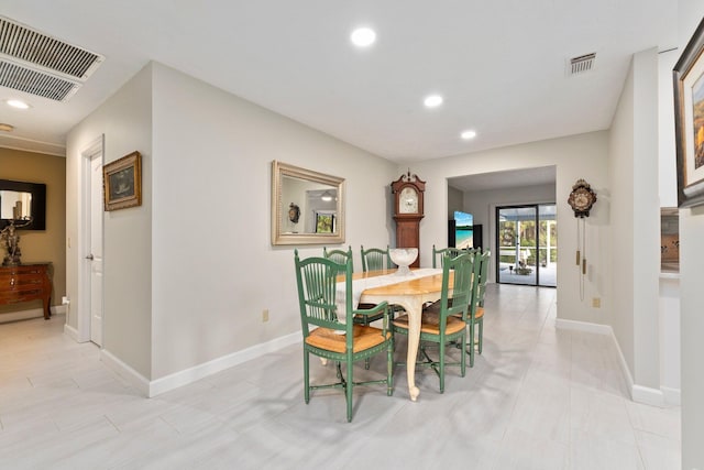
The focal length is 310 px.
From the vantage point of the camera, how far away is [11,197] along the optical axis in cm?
420

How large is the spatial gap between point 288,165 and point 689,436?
3229 mm

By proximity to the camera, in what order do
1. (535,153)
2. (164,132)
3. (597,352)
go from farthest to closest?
(535,153) → (597,352) → (164,132)

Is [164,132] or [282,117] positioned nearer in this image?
[164,132]

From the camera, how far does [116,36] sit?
6.56 ft

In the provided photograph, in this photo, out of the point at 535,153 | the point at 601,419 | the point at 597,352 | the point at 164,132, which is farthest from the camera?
the point at 535,153

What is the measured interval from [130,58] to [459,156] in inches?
162

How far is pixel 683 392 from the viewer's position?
1.21m

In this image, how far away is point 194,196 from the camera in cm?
249

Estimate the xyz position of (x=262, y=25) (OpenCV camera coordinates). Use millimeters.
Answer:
(-551, -1285, 1897)

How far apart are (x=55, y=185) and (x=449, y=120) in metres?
5.66

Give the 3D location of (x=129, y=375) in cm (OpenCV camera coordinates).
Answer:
(-176, 111, 243)

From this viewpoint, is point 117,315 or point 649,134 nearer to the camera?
point 649,134

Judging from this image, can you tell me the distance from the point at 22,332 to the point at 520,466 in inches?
207

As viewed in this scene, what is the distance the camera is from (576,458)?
5.13 feet

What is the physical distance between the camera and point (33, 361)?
2840 mm

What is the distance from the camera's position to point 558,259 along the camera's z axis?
3965 mm

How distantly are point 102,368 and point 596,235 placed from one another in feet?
17.4

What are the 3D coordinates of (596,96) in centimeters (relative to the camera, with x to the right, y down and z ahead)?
(223, -126, 281)

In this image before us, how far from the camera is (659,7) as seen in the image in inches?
68.8

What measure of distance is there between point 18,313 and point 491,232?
353 inches

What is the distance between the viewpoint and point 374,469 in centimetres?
149

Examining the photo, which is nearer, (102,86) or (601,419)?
(601,419)
